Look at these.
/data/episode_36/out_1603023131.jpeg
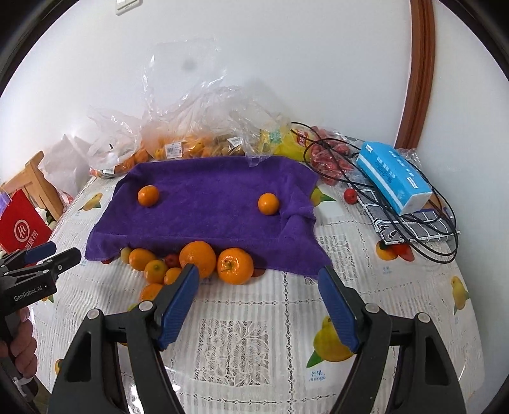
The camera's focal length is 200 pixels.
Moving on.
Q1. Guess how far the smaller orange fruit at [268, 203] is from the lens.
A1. about 28.9 centimeters

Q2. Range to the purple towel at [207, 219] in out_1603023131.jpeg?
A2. about 30.1 centimeters

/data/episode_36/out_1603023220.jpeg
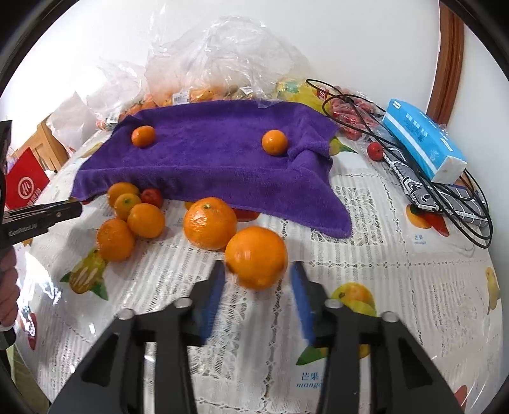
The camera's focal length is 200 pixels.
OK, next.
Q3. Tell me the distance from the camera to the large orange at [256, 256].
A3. about 11.2 centimeters

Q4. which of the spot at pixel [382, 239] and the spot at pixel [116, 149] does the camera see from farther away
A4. the spot at pixel [116, 149]

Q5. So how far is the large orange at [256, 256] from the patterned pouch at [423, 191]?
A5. about 22.4 centimeters

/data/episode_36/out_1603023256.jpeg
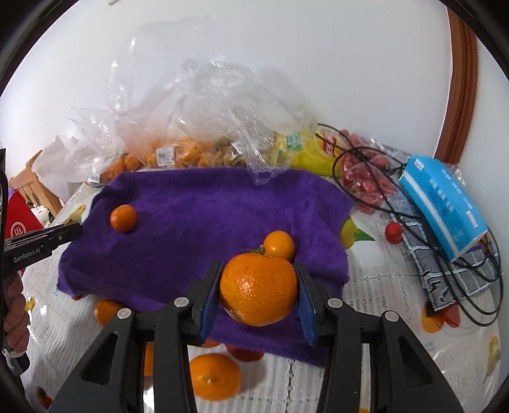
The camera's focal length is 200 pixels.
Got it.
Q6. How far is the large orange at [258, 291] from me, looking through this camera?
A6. about 8.7 centimeters

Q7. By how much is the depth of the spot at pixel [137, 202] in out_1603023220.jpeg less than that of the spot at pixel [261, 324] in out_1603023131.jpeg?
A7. 2.8 centimeters

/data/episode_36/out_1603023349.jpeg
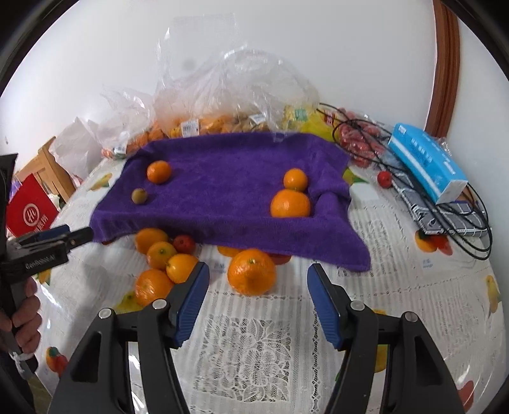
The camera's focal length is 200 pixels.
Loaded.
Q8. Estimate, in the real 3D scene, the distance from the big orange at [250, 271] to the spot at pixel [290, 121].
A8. about 29.8 centimeters

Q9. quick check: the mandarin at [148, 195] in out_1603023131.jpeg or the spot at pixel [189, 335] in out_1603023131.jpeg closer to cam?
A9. the spot at pixel [189, 335] in out_1603023131.jpeg

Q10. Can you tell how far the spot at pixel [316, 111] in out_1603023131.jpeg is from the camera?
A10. about 45.6 centimeters

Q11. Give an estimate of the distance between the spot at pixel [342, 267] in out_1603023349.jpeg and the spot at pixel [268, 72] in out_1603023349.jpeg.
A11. about 39.4 centimeters

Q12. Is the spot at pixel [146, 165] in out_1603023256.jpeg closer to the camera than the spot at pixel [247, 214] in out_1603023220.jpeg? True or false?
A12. false

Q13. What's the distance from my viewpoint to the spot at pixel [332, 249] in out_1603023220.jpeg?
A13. about 15.9 centimeters

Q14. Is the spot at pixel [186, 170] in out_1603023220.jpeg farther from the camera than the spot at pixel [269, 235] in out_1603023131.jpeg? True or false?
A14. false

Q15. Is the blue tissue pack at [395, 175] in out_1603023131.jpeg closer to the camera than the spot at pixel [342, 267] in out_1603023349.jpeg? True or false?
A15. false

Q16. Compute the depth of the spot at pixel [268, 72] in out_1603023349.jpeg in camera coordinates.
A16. about 33.7 centimeters

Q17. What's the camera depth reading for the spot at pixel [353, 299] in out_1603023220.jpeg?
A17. about 12.9 centimeters

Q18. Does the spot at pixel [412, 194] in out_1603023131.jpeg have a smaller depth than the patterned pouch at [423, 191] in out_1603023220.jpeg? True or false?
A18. false

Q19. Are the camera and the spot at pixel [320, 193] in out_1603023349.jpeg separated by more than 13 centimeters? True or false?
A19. true

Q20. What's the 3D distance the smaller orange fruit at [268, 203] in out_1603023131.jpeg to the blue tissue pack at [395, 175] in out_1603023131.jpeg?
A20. about 23.0 centimeters

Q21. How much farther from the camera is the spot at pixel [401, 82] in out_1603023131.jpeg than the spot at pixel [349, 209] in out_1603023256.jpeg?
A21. 11.3 centimeters

